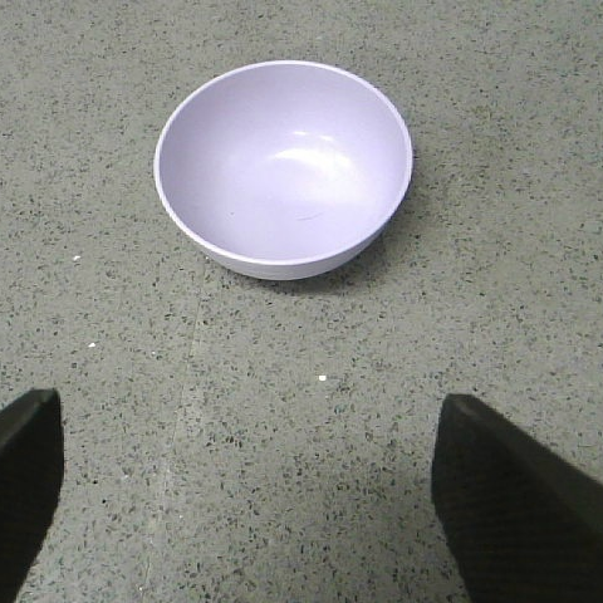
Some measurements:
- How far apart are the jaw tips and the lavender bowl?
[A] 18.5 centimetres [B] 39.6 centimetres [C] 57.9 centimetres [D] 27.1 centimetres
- D
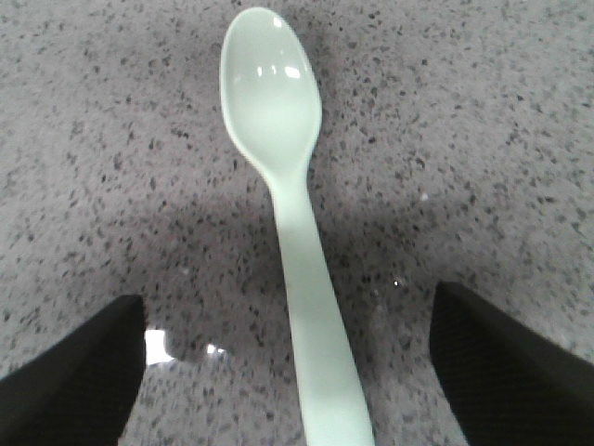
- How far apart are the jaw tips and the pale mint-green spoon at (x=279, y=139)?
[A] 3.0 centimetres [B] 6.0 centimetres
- B
